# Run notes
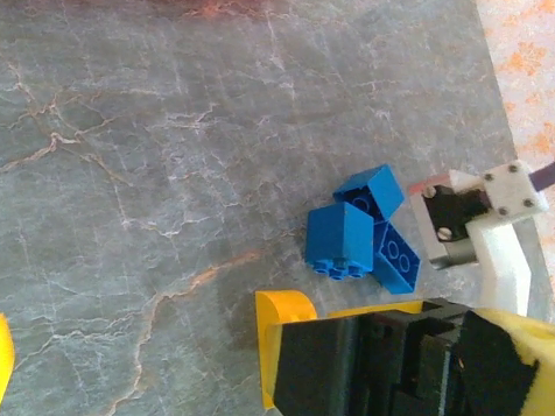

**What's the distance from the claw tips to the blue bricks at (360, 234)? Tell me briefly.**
About 22.7 centimetres.

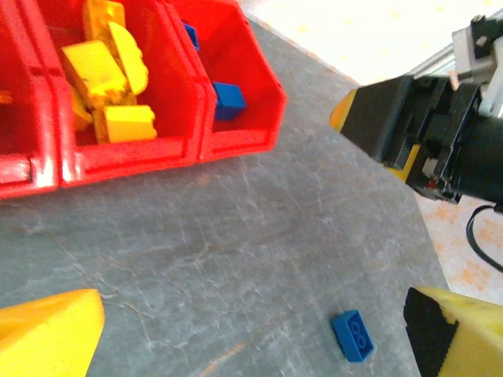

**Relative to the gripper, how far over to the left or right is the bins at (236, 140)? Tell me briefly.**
Roughly 1.7 centimetres left for the bins at (236, 140).

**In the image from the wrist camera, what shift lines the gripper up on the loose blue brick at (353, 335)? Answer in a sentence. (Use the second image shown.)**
The offset is 11.9 centimetres right and 23.7 centimetres down.

